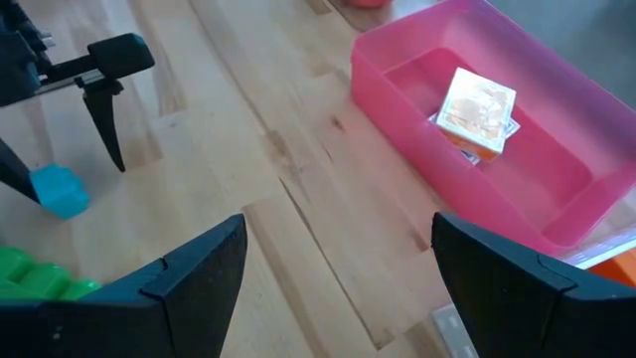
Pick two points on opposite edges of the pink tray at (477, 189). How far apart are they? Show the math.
Physical size ≈ 25.8 cm
Edges: (367, 31), (610, 209)
Apparent size = √((610 − 367)² + (209 − 31)²) = 301 px
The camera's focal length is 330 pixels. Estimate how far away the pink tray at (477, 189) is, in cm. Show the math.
Depth = focal length × physical size ÷ apparent size = 330 × 25.8 ÷ 301 = 28.3 cm
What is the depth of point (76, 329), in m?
0.04
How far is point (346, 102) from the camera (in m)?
0.36
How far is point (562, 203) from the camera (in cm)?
32.3
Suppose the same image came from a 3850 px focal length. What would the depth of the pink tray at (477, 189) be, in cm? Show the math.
Depth = focal length × physical size ÷ apparent size = 3850 × 25.8 ÷ 301 = 330.0 cm
